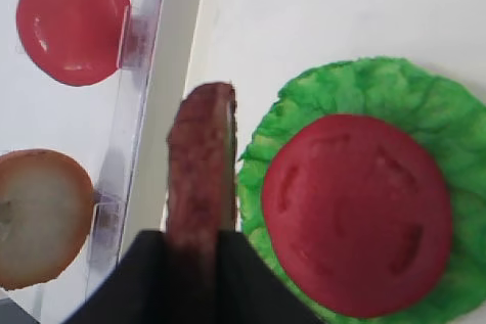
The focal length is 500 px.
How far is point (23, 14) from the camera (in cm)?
29.0
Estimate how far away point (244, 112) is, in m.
0.281
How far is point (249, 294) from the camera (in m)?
0.087
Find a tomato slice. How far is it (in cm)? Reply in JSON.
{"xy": [355, 197], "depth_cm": 20.3}
